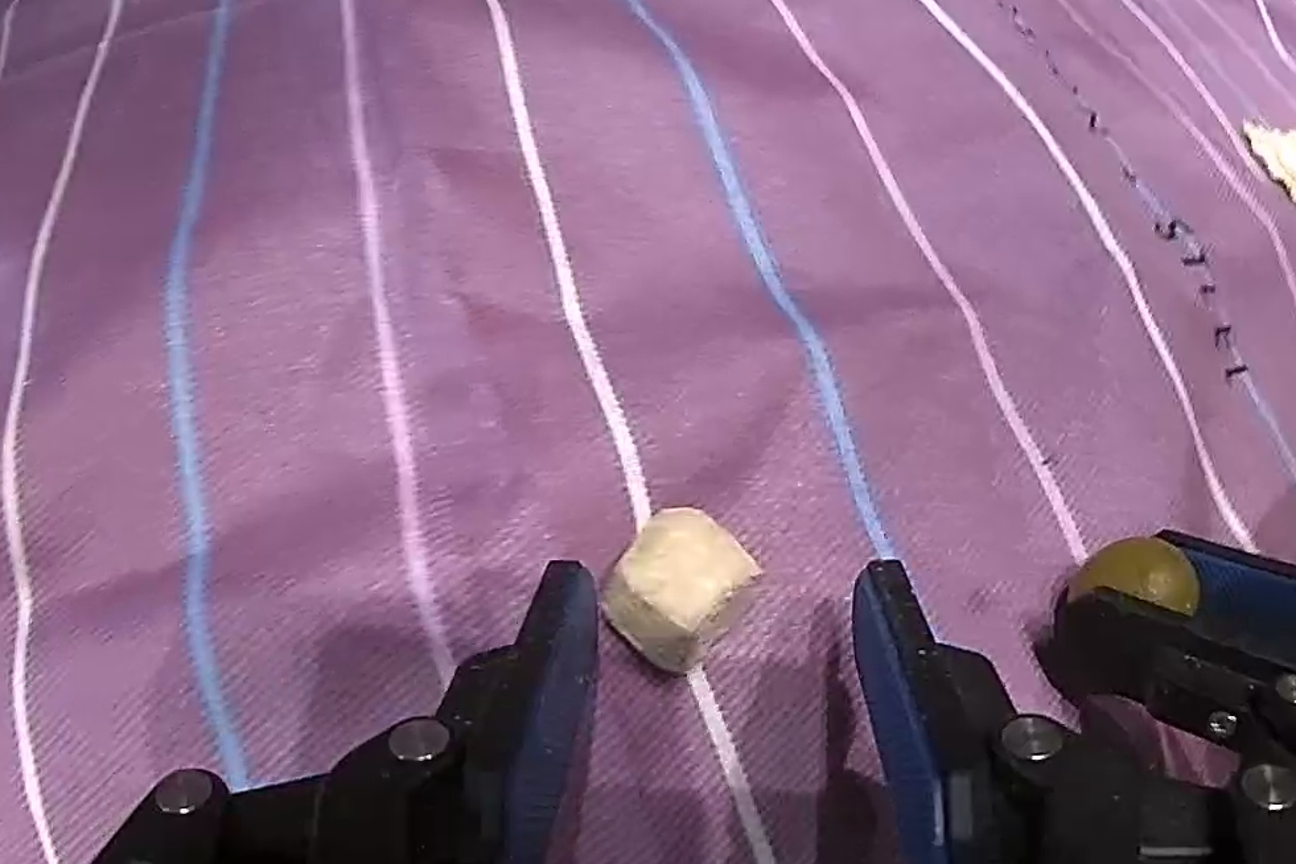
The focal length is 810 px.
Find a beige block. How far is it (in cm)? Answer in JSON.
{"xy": [674, 593], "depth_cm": 11.9}
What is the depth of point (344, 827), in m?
0.061
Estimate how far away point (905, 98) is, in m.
0.213
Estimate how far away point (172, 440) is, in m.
0.129
